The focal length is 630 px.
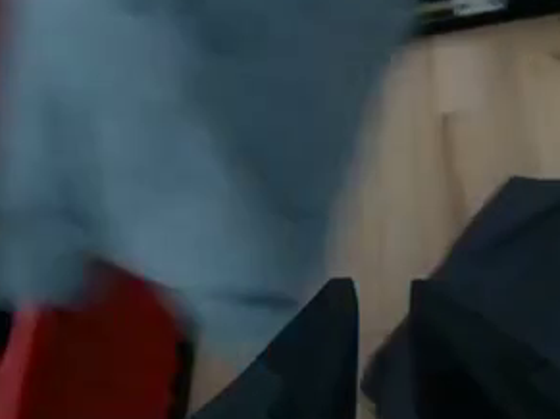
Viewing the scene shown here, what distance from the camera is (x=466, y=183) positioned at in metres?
0.603

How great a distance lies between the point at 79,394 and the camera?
1.384 feet

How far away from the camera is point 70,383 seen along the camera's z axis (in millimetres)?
414

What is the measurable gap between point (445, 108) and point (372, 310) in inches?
9.37

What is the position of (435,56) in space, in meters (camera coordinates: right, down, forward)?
(0.178, -0.175, 0.697)

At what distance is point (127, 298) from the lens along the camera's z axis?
1.631 ft

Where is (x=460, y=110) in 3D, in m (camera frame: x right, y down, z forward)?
(0.193, -0.106, 0.649)

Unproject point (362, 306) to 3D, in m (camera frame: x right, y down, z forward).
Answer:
(0.078, 0.090, 0.577)

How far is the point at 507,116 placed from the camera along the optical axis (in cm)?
62.6

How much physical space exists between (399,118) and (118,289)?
352 mm

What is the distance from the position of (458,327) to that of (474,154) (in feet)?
1.853

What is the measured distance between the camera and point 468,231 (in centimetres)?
51.1

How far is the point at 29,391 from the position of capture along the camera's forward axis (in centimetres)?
36.6

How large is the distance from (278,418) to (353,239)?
0.560 metres

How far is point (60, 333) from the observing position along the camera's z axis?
410 millimetres

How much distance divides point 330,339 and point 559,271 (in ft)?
1.474

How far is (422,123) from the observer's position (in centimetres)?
65.7
